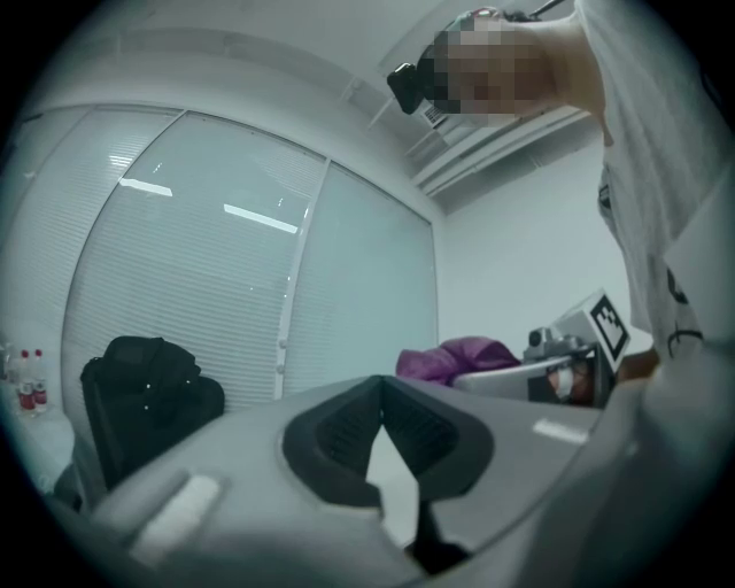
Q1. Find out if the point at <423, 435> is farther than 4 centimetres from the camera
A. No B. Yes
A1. B.

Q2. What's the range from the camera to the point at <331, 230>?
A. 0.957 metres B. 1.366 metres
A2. A.

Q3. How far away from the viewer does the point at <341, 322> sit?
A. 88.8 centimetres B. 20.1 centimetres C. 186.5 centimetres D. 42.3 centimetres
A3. A.

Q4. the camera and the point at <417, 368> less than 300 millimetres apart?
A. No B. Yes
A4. B.

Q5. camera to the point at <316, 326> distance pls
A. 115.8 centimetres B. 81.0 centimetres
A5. B.

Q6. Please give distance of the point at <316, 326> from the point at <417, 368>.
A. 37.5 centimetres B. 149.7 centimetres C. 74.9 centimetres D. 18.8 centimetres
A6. C.

